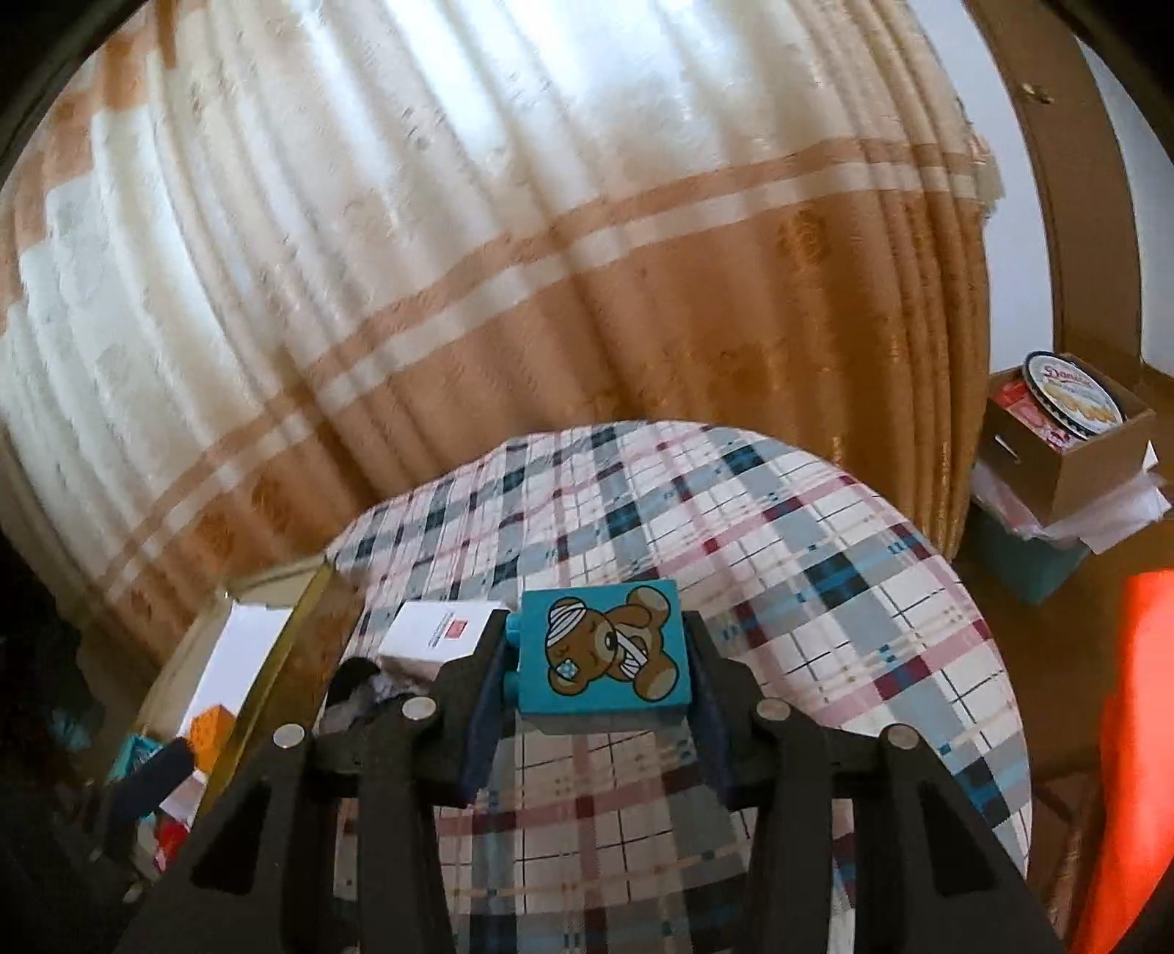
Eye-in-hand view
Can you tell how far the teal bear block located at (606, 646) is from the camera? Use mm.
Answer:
98 mm.
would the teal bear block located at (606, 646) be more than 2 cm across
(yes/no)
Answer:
Yes.
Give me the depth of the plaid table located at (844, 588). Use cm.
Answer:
16.3 cm.
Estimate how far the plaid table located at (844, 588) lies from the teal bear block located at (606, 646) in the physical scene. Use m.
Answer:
0.120 m.
